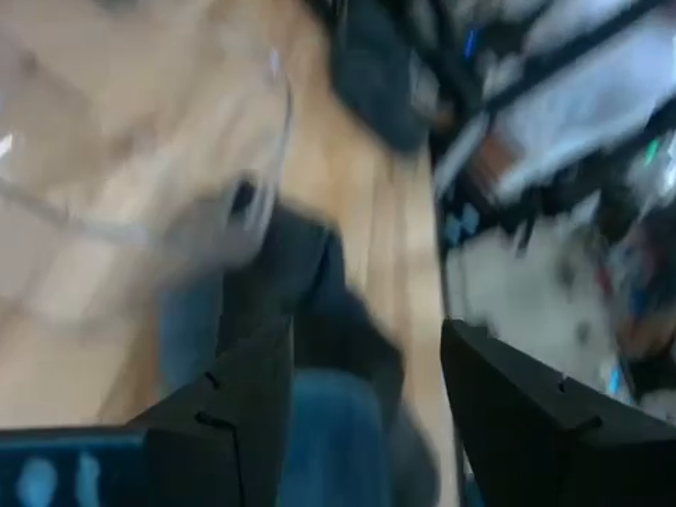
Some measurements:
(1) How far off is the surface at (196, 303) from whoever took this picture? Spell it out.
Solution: Twenty-six centimetres.
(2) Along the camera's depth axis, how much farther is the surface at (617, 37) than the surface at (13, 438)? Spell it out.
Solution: Sixty-one centimetres.
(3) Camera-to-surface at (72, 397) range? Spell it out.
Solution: Twenty centimetres.
